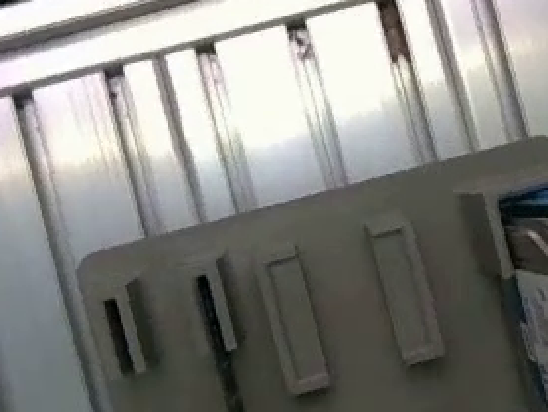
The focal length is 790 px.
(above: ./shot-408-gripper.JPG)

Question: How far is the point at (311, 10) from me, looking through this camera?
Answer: 13.0 in

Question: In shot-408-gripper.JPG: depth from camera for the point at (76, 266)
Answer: 13.1 in

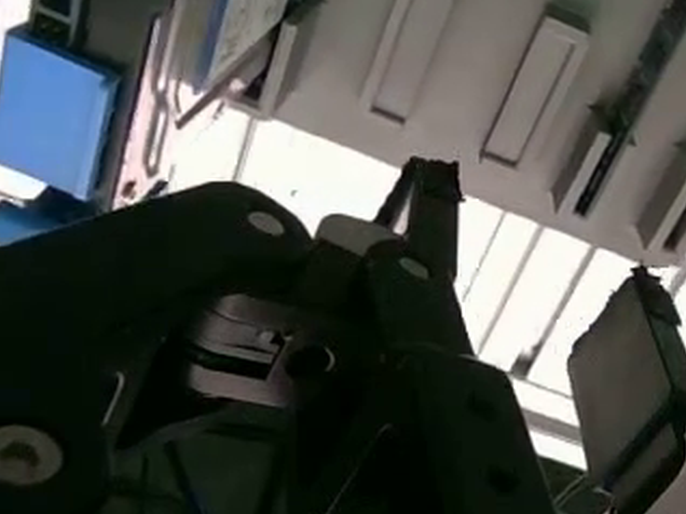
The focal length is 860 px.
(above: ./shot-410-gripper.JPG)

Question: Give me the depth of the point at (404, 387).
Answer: 3.5 in

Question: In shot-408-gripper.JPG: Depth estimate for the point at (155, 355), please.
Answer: 12.6 in

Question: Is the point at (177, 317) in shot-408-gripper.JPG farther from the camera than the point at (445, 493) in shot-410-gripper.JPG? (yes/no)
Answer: Yes

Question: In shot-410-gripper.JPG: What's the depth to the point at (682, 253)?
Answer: 11.7 in

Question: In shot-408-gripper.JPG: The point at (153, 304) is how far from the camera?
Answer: 12.7 in

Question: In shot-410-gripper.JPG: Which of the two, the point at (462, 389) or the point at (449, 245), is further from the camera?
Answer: The point at (449, 245)

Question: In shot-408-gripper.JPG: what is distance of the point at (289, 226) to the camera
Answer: 12.6 in

